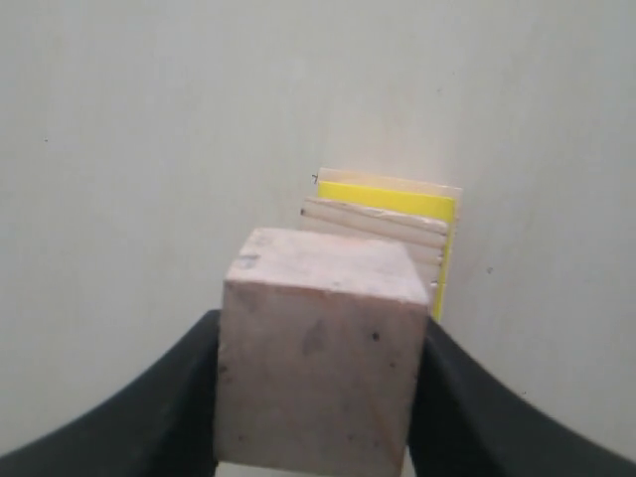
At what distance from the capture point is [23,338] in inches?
15.92

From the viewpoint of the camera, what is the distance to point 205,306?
376mm

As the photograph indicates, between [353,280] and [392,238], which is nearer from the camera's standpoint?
[353,280]

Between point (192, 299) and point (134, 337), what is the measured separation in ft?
0.187

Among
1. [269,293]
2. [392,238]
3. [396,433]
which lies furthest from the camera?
[392,238]

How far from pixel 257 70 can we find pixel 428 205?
0.691 feet

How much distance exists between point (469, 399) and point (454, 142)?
28.5 cm

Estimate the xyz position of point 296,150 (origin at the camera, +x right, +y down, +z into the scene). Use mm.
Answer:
(-14, -49, 362)

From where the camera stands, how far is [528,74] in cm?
33.3

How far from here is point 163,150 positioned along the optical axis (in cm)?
38.1

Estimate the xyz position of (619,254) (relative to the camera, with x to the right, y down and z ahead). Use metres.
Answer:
(0.199, 0.025, 0.325)

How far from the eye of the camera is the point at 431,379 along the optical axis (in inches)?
3.64

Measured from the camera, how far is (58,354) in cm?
39.9

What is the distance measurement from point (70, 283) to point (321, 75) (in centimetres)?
25.8

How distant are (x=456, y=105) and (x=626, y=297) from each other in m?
0.169

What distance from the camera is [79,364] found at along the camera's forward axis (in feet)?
1.297

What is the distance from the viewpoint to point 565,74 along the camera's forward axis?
329 millimetres

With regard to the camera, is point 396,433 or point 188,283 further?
point 188,283

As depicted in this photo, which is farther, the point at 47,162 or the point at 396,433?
the point at 47,162

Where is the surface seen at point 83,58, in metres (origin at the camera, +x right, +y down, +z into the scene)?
(-0.184, -0.126, 0.392)

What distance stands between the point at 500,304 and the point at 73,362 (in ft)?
1.087

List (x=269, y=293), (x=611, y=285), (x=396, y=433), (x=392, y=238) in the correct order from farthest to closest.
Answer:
(x=611, y=285), (x=392, y=238), (x=269, y=293), (x=396, y=433)

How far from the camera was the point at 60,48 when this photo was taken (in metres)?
0.396
